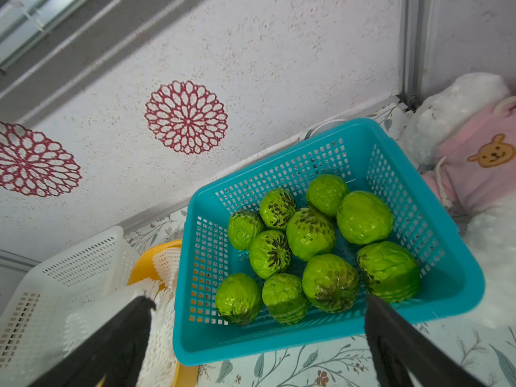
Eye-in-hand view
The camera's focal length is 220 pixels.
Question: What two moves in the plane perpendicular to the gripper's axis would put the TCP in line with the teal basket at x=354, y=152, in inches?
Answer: right 6.4 inches, down 1.3 inches

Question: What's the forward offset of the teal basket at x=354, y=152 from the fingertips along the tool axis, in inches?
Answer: 12.0 inches

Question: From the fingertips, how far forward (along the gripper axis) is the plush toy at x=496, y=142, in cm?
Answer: 18.7 centimetres

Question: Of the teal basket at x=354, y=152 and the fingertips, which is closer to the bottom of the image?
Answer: the fingertips

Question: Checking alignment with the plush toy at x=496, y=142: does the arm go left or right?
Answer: right

